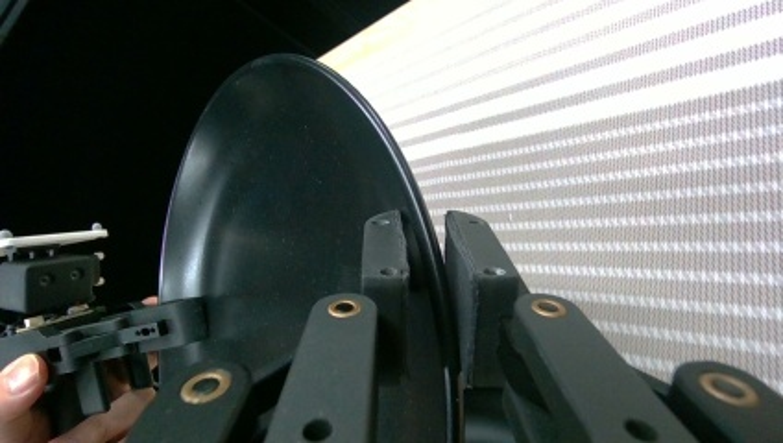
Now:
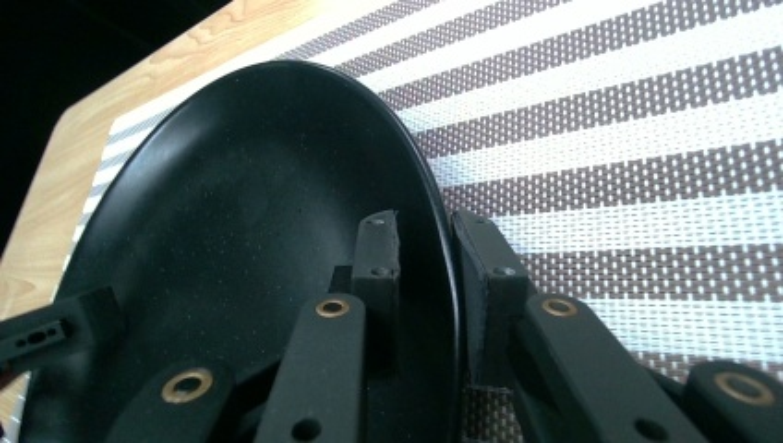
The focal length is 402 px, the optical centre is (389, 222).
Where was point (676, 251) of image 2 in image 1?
[696, 60]
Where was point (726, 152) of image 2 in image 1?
[727, 13]
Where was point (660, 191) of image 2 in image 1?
[693, 37]
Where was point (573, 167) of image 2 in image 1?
[651, 36]
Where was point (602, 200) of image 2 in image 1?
[664, 47]
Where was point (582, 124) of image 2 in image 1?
[658, 16]
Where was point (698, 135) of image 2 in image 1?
[716, 9]
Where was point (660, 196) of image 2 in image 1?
[692, 39]
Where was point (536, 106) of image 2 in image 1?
[634, 12]
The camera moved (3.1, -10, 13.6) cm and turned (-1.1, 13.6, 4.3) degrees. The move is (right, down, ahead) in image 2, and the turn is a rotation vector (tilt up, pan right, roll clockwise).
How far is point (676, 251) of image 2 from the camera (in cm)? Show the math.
Same point in image 1: (696, 60)
Lens distortion: small
Corrected for the turn = (696, 60) rotated by (1.1, -13.6, -4.3) degrees = (557, 56)
Shift in y = 56 - 251 = -195 px
Pixels from centre = 56 - 222 = -166 px
Depth = (focal length * move down - pixels from centre * move ahead) / shift = (402 * (-10) - (-166) * 13.6) / (-195) = (-4020 - (-2257.6)) / (-195) = -1762.4 / (-195) = 9.0 cm
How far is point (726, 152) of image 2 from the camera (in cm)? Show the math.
Same point in image 1: (727, 13)
Lens distortion: small
Corrected for the turn = (727, 13) rotated by (1.1, -13.6, -4.3) degrees = (578, 16)
Shift in x = 578 - 726 = -148 px
Pixels from centre = 578 - 389 = 189 px
Depth = (focal length * move right - pixels from centre * move ahead) / shift = (402 * 3.1 - 189 * 13.6) / (-148) = (1246.2 - 2570.4) / (-148) = -1324.2 / (-148) = 8.9 cm
